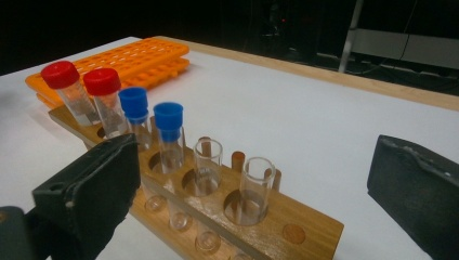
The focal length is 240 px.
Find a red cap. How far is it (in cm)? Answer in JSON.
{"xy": [60, 73], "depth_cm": 15.5}
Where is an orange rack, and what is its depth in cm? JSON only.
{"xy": [147, 62], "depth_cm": 39.1}
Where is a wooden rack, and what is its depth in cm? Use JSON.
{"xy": [297, 234], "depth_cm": 10.7}
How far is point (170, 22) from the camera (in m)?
1.630
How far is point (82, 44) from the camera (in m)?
1.131
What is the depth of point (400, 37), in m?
1.349
